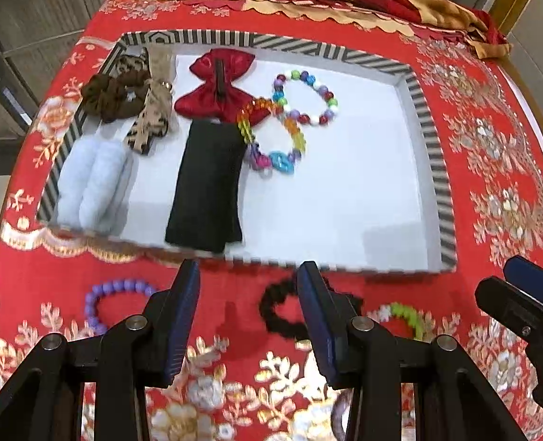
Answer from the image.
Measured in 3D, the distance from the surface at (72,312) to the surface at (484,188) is 43.2 centimeters.
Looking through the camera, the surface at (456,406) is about 5.0 centimeters away.
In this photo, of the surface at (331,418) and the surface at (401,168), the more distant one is the surface at (401,168).
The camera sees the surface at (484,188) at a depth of 27.5 centimeters.
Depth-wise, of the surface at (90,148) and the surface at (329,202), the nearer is the surface at (90,148).
